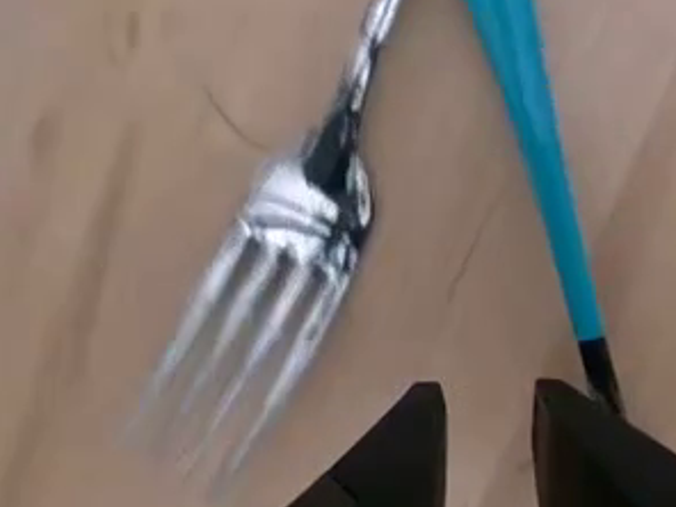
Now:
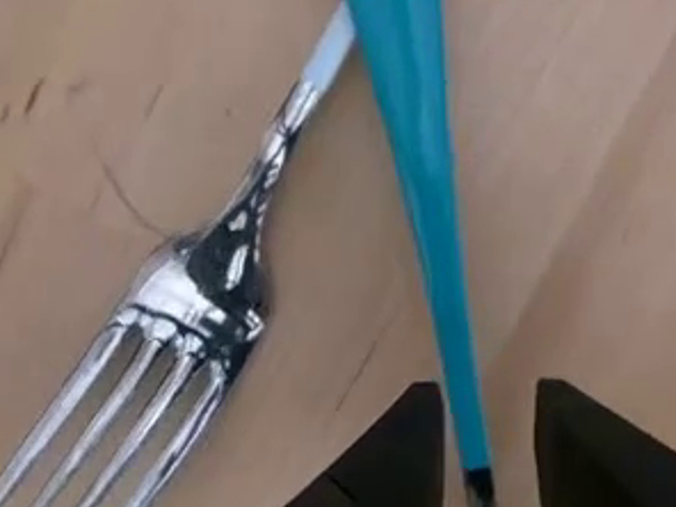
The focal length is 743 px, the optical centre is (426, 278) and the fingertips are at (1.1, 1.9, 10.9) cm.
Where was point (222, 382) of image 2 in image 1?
[339, 280]
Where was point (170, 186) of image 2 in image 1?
[272, 104]
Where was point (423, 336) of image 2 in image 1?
[526, 222]
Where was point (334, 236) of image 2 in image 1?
[429, 136]
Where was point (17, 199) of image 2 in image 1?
[129, 130]
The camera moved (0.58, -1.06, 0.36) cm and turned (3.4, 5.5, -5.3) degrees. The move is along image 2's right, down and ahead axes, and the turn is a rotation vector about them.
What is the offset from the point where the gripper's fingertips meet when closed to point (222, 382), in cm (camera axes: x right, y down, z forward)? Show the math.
In image 1: (339, 280)
Lens distortion: small
With the camera's turn undone = (339, 280) rotated by (-3.4, -5.5, 5.3) degrees = (264, 313)
Disparity in y = 313 - 382 = -69 px
Pixels from centre = 313 - 278 = 35 px
Depth = (focal length * move down - pixels from centre * move ahead) / disparity = (743 * (-1.06) - 35 * 0.36) / (-69) = (-787.58 - 12.6) / (-69) = -800.18 / (-69) = 11.6 cm
Right of the camera = (x - centre x) * depth / focal length = (222 - 426) * 11.6 / 743 = -3.2 cm
Down from the camera = (y - centre y) * depth / focal length = (382 - 278) * 11.6 / 743 = 1.6 cm
Offset = (right, down, depth) - fingertips = (-3.2, 1.6, 11.6) - (1.1, 1.9, 10.9) = (-4.3, -0.3, 0.7) cm
Would the fingertips close on that exact spot? maybe
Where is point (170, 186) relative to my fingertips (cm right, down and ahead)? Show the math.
In image 1: (272, 104)
Lens distortion: small
With the camera's turn undone = (272, 104) rotated by (-3.4, -5.5, 5.3) degrees = (214, 129)
Disparity in y = 129 - 186 = -57 px
Pixels from centre = 129 - 278 = -149 px
Depth = (focal length * move down - pixels from centre * move ahead) / disparity = (743 * (-1.06) - (-149) * 0.36) / (-57) = (-787.58 - (-53.64)) / (-57) = -733.94 / (-57) = 12.9 cm
Right of the camera = (x - centre x) * depth / focal length = (170 - 426) * 12.9 / 743 = -4.4 cm
Down from the camera = (y - centre y) * depth / focal length = (186 - 278) * 12.9 / 743 = -1.6 cm
Offset = (right, down, depth) - fingertips = (-4.4, -1.6, 12.9) - (1.1, 1.9, 10.9) = (-5.5, -3.5, 2.0) cm
Would the fingertips close on that exact spot? no
